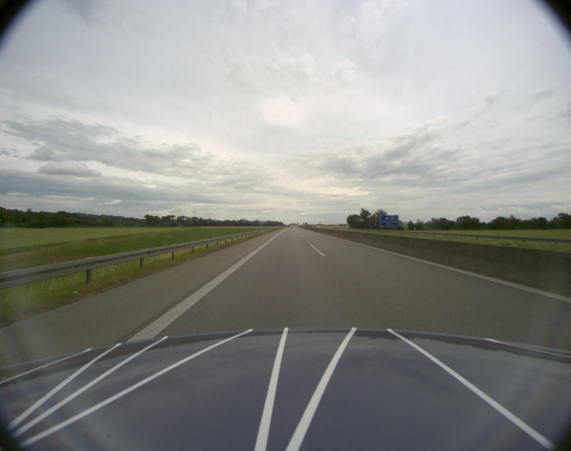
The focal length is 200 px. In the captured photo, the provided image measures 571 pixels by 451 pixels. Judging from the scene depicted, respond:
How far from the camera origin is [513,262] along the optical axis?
515 centimetres

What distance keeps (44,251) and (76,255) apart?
6.82 m

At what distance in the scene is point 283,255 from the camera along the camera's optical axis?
35.9ft

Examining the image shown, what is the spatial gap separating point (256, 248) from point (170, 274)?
295 inches

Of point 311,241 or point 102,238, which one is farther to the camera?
point 102,238

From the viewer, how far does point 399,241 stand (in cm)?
1053

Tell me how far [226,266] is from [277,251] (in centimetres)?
477

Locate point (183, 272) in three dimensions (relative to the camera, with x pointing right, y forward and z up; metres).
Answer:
(-3.80, 7.39, -1.66)

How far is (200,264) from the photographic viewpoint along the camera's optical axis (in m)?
8.86

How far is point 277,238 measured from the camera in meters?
24.2

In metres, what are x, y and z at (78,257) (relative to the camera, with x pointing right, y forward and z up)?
(-21.80, 21.00, -3.10)

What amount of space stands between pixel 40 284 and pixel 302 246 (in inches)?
498

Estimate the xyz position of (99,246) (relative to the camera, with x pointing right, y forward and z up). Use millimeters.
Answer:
(-28257, 30310, -2918)

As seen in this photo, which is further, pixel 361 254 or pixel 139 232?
pixel 139 232

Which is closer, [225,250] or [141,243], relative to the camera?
[225,250]

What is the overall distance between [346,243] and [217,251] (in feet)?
34.1

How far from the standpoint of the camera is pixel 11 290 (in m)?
3.78

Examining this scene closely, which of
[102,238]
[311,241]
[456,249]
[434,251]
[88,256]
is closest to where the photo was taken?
[456,249]

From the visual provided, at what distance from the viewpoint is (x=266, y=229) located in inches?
1697

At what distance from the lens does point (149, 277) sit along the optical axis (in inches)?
266

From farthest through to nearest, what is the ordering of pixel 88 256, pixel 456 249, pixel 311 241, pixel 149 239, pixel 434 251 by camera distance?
pixel 149 239
pixel 88 256
pixel 311 241
pixel 434 251
pixel 456 249

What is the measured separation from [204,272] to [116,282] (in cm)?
250

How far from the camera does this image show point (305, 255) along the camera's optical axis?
426 inches
